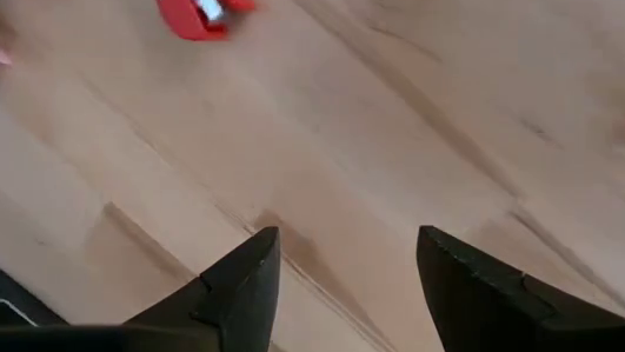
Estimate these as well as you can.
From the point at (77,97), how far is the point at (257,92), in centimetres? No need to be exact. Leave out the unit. 8
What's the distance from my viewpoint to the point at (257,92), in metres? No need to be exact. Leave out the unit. 0.15
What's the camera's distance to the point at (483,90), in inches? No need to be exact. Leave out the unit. 5
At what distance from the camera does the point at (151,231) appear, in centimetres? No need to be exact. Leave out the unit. 18
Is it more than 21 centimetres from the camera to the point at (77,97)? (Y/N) N.
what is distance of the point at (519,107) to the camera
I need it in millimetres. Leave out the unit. 127
